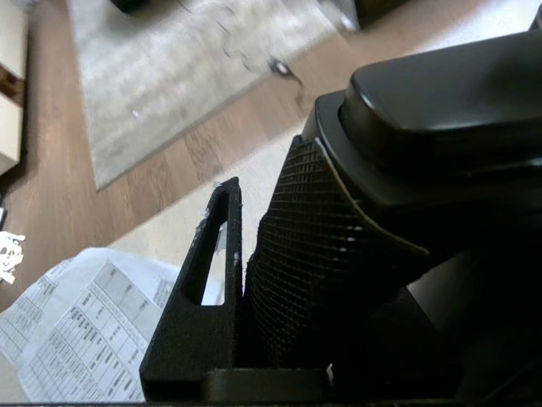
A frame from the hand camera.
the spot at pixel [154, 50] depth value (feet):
7.4
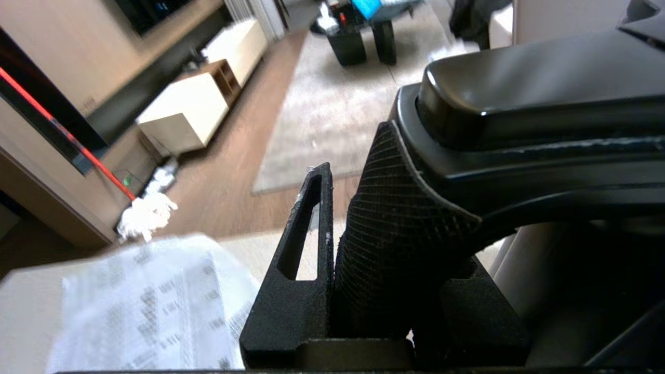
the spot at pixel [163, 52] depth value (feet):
8.8
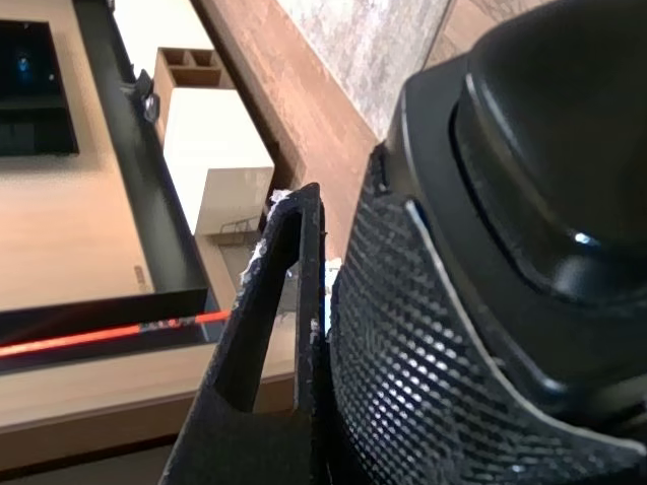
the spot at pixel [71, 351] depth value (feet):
7.9
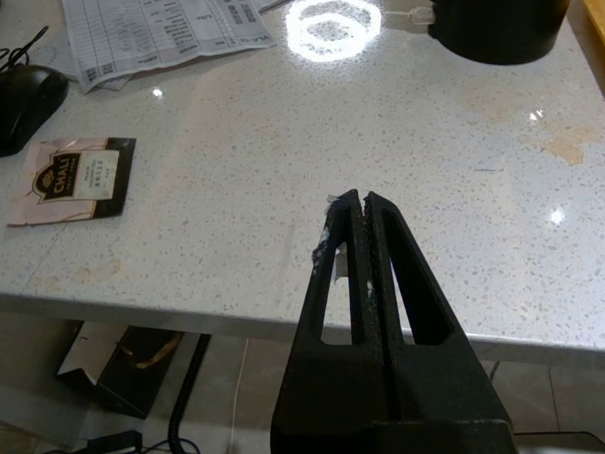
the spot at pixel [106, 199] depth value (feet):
1.2
